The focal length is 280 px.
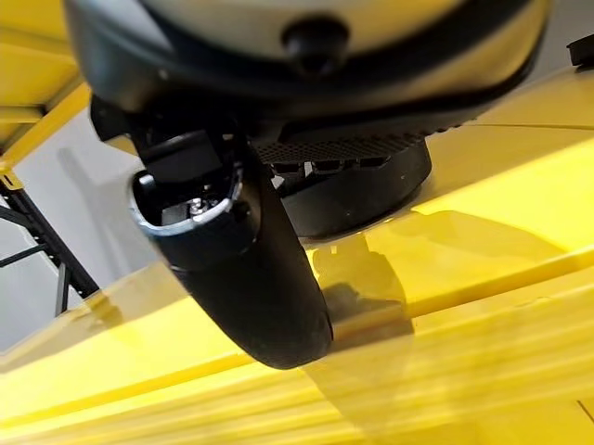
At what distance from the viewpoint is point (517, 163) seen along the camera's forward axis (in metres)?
0.150

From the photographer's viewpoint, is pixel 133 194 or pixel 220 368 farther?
pixel 220 368

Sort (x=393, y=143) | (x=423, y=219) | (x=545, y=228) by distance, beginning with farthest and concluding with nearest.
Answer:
1. (x=423, y=219)
2. (x=545, y=228)
3. (x=393, y=143)

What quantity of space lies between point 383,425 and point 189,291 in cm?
9.0

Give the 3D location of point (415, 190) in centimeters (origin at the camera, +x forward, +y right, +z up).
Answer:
(17.8, 7.6, 2.6)

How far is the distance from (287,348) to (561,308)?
0.272ft

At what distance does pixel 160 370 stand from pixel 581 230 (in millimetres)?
181

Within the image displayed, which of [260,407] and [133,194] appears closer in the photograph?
[133,194]

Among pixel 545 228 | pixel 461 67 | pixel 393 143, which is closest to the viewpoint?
pixel 461 67

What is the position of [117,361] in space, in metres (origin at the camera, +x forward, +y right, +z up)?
(0.178, -0.113, -0.082)

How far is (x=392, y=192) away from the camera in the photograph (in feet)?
0.548

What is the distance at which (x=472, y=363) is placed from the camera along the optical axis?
8.9cm

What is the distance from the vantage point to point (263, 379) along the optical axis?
0.362ft

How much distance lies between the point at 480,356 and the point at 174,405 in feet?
0.414

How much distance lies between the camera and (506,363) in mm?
87

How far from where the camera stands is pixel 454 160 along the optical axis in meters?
0.202

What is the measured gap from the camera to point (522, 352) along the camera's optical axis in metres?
0.087

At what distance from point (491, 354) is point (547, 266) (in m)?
0.033

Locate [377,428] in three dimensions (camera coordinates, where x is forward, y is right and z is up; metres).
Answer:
(0.105, 0.031, -0.074)

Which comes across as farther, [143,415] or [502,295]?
[143,415]

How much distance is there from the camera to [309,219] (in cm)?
17.9

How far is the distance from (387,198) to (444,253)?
0.212ft

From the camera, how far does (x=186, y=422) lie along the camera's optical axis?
0.428 ft
